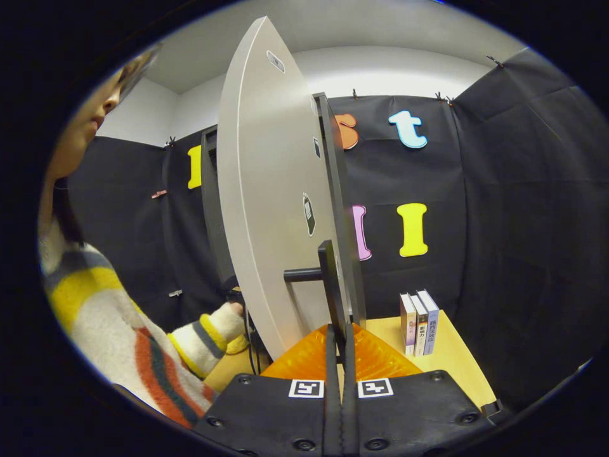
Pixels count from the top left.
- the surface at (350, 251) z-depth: 40.5 centimeters
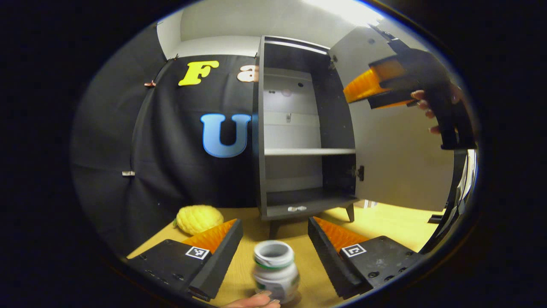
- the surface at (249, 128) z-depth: 79.2 centimeters
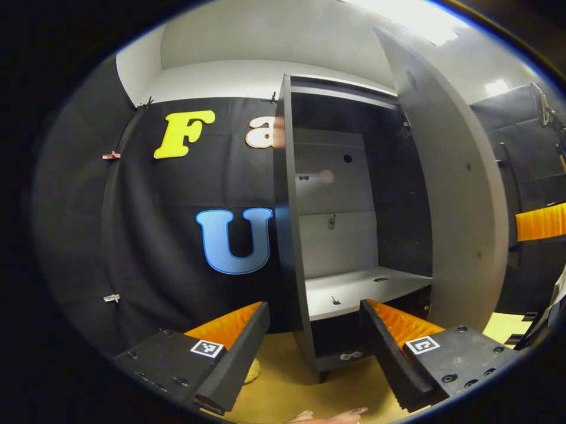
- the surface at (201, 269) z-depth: 68.0 centimeters
